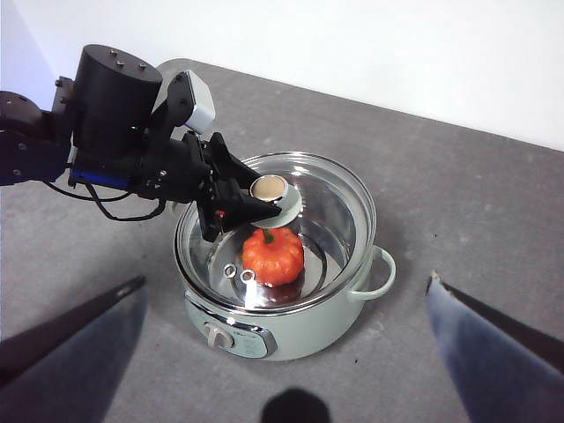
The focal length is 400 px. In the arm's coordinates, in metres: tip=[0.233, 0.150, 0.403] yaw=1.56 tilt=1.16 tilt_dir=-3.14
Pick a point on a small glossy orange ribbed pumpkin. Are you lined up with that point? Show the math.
Small glossy orange ribbed pumpkin: at (273, 254)
Going straight down, the gripper lands: below the picture
Gap right in the picture ≈ -0.026 m
Gap up in the picture ≈ 0.237 m
Picture right, in the arm's axes = (cos(yaw), sin(yaw)) = (cos(1.56), sin(1.56)) = (0.011, 1.000)
Picture up, in the arm's axes = (-sin(yaw), cos(yaw)) = (-1.000, 0.011)
Move = gap right × picture right + gap up × picture up = -0.026 × (0.011, 1.000) + 0.237 × (-1.000, 0.011) = (-0.237, -0.023) m
Target = tip + move = (0.233, 0.150) + (-0.237, -0.023) = (-0.004, 0.127) m
Length of the move = √((-0.237)² + (-0.023)²) = 0.238 m
Lined up (within 0.02 m)? 0.238 ≥ 0.02, so no
